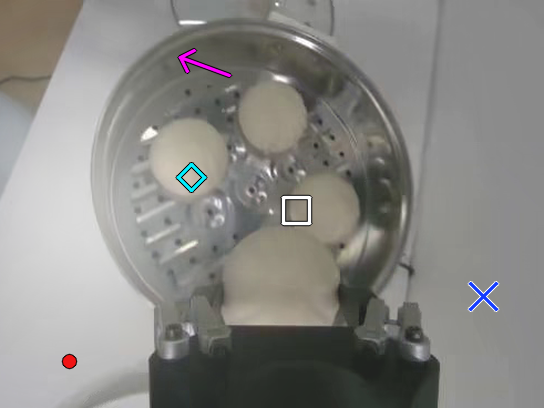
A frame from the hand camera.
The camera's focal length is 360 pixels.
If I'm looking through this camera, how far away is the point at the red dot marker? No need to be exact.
About 0.44 m.

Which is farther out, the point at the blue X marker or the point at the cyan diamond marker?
The point at the blue X marker.

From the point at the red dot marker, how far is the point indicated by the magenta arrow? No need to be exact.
About 0.38 m.

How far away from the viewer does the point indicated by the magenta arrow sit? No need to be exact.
About 0.34 m.

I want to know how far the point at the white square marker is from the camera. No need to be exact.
About 0.38 m.

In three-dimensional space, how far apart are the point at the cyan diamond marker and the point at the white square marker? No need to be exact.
About 0.11 m.

